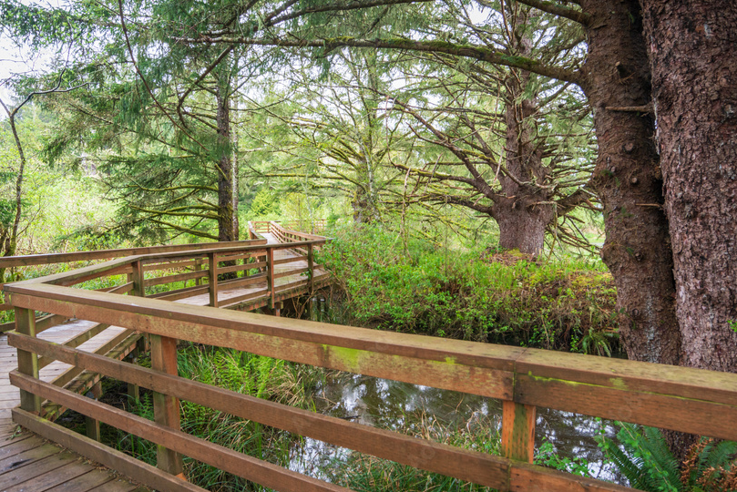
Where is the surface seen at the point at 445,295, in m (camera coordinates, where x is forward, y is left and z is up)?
(7.61, -1.38, -0.89)

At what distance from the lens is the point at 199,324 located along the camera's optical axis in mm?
1992

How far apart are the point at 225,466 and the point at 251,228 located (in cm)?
1474

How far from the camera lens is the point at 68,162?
9886mm

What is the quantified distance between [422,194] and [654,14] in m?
6.54

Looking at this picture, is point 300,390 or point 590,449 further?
point 300,390

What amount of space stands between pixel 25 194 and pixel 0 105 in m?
4.66

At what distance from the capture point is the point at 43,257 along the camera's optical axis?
592 cm

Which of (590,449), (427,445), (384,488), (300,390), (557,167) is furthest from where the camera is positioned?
(557,167)

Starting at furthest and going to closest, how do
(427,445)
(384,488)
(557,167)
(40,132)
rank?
(40,132), (557,167), (384,488), (427,445)

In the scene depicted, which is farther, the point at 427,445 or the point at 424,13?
the point at 424,13

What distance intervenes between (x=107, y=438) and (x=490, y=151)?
7505 mm

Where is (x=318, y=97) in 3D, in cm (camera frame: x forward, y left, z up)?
(1025, 114, 347)

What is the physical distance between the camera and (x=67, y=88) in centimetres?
658

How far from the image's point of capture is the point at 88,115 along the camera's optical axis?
8.19 m

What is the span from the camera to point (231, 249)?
6.69 meters

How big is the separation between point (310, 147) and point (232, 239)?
2992 millimetres

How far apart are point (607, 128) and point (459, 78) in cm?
584

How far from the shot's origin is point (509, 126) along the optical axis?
8.13 m

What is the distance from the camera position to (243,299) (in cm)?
748

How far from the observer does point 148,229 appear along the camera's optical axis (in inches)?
420

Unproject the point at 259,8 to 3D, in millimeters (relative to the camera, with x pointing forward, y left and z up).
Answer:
(4306, 1045, 2289)
